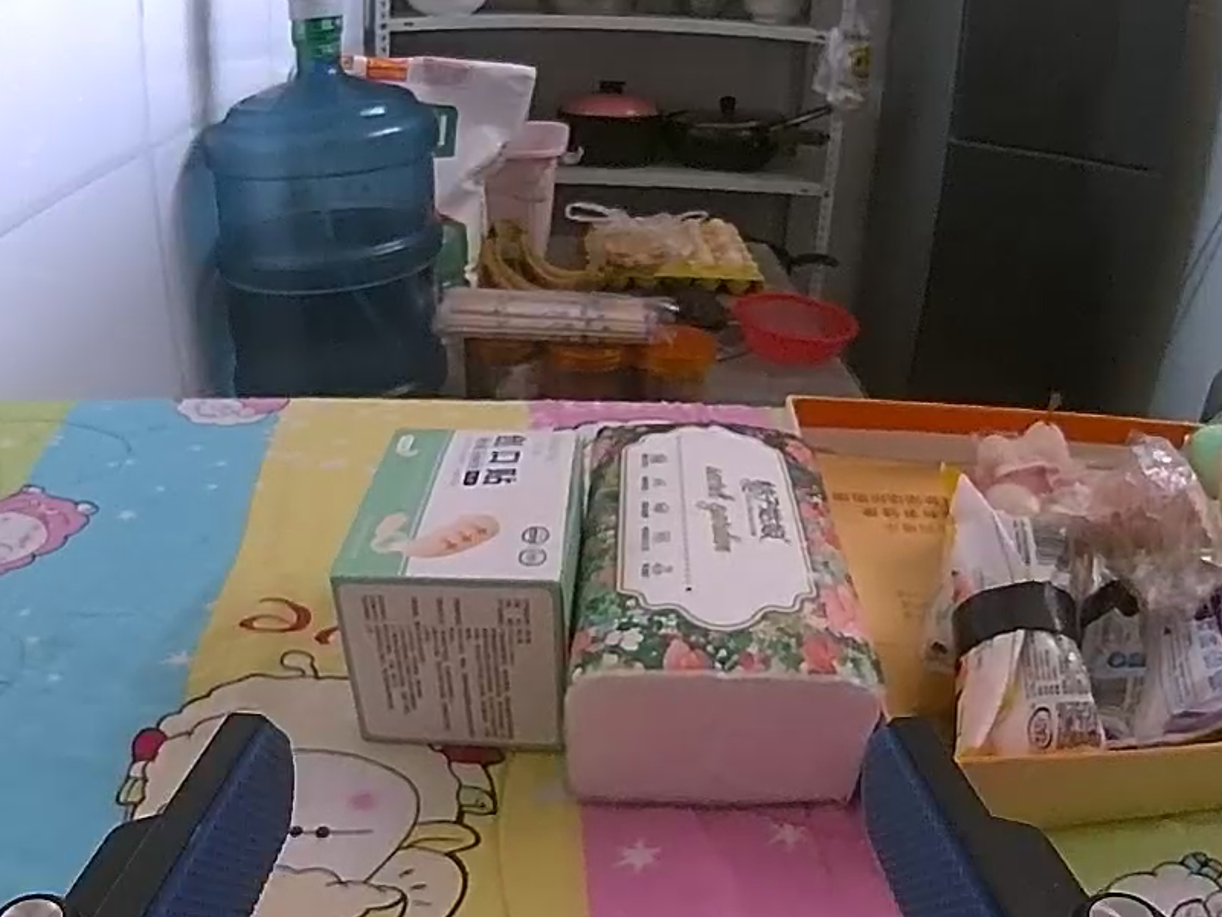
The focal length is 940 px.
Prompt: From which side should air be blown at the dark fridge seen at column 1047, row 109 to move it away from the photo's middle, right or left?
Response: left

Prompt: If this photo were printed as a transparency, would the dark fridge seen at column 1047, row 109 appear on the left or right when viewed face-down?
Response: left

